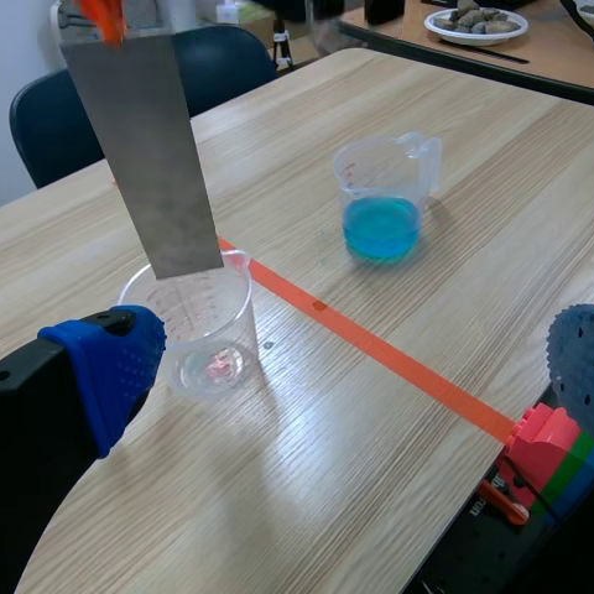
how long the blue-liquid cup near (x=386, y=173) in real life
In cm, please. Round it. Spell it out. Twelve centimetres.
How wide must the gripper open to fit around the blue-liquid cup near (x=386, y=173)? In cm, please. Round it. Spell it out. Eight centimetres.
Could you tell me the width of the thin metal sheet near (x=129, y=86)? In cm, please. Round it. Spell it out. Four centimetres.
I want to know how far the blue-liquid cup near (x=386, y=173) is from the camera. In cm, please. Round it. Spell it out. Forty-eight centimetres.
